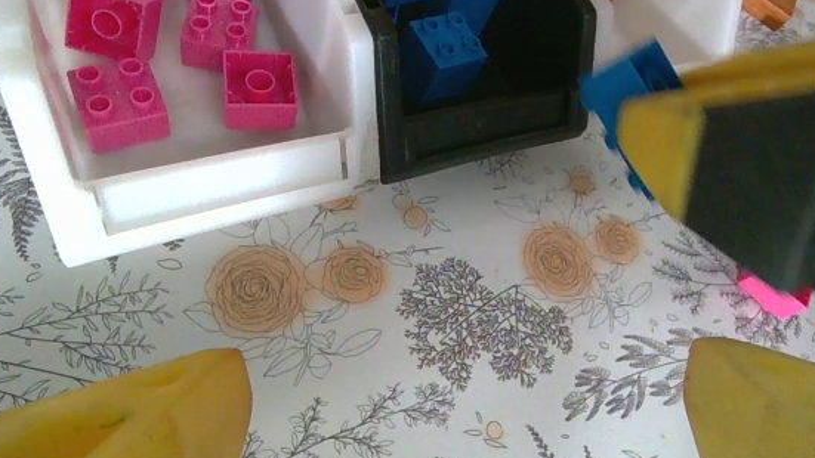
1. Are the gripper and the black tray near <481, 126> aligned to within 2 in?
Yep
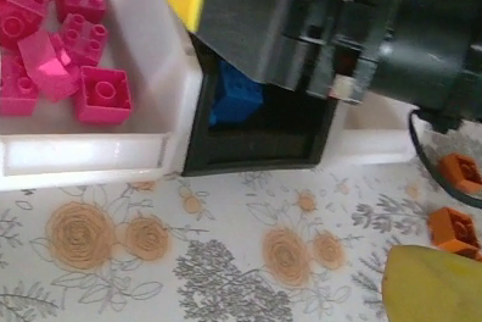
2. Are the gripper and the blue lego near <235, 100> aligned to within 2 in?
Nope
